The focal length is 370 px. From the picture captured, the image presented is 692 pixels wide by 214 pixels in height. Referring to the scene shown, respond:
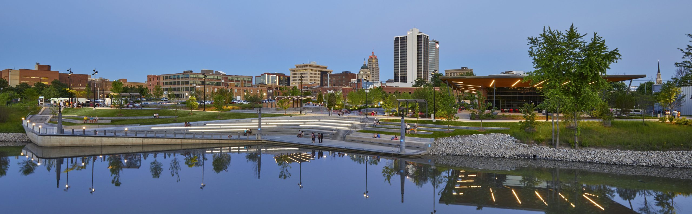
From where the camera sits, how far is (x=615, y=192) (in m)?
19.9

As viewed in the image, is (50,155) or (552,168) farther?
(50,155)

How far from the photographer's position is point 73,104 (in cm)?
6919

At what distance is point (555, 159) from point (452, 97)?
12.5 meters

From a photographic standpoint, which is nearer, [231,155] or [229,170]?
[229,170]

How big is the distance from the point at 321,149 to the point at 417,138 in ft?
30.3

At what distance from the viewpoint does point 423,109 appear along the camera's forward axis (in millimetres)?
52625

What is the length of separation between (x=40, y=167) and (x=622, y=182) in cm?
3969

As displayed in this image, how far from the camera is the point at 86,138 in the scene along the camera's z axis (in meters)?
36.4

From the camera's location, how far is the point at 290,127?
147ft

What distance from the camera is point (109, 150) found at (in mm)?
34125

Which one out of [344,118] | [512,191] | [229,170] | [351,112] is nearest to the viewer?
[512,191]

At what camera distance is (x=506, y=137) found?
3422cm

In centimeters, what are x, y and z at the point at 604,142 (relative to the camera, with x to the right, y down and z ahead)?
(2214, 305, 3136)

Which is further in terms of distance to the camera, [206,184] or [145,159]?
[145,159]

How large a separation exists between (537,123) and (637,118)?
1747 centimetres

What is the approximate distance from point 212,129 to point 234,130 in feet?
8.68

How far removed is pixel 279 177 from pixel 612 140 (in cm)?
2836

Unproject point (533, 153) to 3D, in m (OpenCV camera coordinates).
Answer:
(15.90, 3.96, 31.03)

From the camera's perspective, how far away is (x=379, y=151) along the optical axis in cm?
3150

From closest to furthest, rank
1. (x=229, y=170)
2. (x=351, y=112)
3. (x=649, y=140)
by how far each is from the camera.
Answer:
(x=229, y=170) < (x=649, y=140) < (x=351, y=112)

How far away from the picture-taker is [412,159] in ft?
97.9

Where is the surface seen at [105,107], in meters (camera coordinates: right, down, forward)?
(-43.15, 0.12, 65.50)
